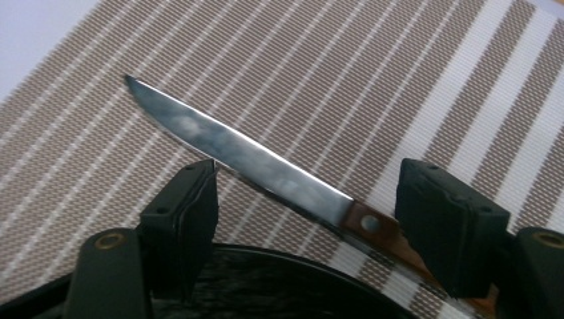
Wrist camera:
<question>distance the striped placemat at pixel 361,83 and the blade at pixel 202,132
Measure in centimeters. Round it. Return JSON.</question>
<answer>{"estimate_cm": 7}</answer>
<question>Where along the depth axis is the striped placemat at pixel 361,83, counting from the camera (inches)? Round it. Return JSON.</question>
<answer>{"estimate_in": 5}</answer>
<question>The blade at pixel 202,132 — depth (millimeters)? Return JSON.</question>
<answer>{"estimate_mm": 125}</answer>
